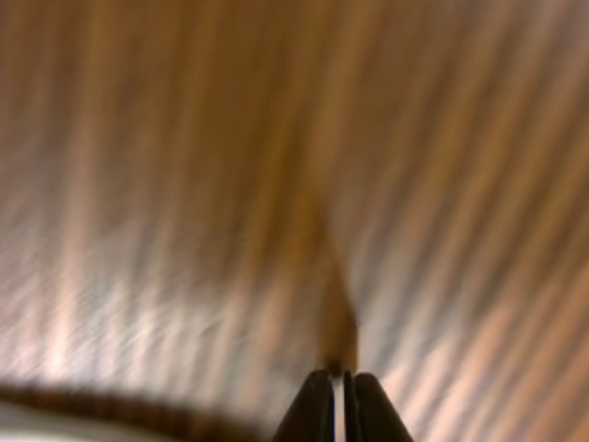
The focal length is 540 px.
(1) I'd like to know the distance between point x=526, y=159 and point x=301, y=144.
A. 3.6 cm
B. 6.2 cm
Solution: A. 3.6 cm
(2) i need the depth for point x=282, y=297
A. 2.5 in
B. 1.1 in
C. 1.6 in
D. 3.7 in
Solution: D. 3.7 in
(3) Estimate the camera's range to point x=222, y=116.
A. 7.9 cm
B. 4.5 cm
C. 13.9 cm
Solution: A. 7.9 cm
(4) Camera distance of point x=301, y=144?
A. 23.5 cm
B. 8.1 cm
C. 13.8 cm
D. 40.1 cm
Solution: B. 8.1 cm
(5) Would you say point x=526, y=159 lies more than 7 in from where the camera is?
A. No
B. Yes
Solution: A. No
